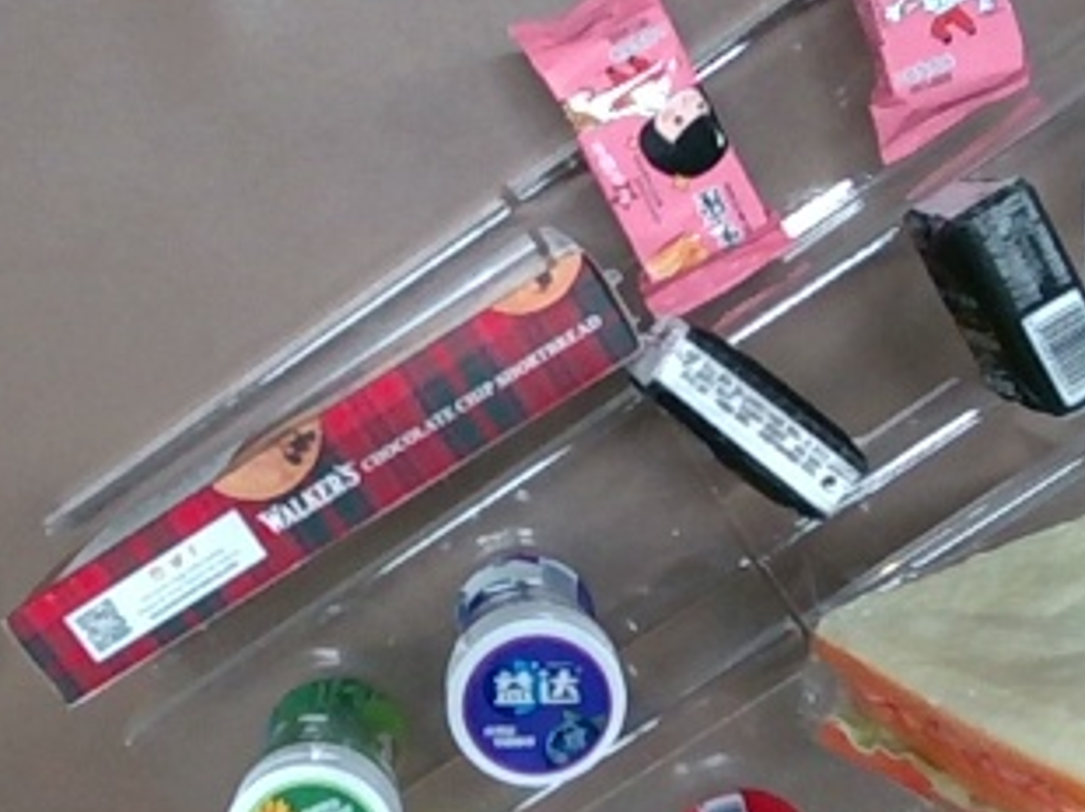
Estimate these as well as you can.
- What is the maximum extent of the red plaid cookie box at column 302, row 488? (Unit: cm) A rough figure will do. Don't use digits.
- Twenty-three centimetres.
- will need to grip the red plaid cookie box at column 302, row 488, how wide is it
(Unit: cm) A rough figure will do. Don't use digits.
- Four centimetres.
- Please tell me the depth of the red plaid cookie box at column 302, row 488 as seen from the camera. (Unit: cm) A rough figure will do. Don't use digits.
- Forty-six centimetres.
